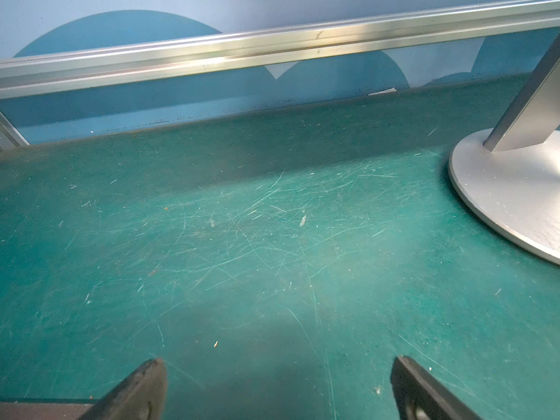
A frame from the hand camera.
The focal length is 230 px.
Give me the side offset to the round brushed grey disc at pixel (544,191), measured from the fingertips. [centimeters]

right 23.7

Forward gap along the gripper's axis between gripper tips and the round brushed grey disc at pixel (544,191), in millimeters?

138

